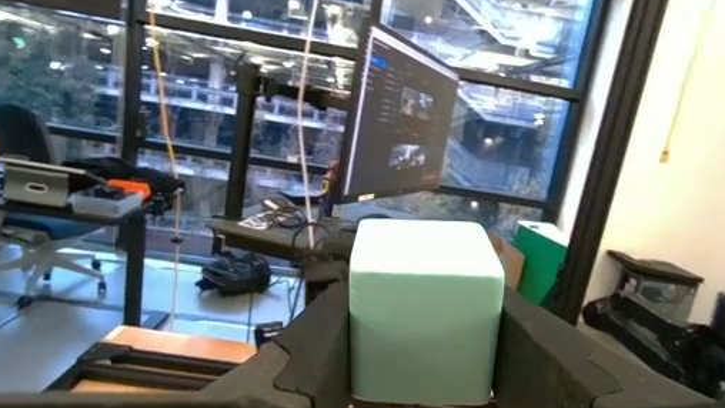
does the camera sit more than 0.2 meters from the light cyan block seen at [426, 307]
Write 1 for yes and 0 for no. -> 0
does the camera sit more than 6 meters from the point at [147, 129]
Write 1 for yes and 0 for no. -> 0
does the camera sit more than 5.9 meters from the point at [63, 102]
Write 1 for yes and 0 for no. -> 0
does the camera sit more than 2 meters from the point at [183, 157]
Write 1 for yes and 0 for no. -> 1
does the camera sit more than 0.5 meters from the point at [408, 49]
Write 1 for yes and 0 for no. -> 1
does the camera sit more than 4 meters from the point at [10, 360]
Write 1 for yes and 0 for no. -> 0
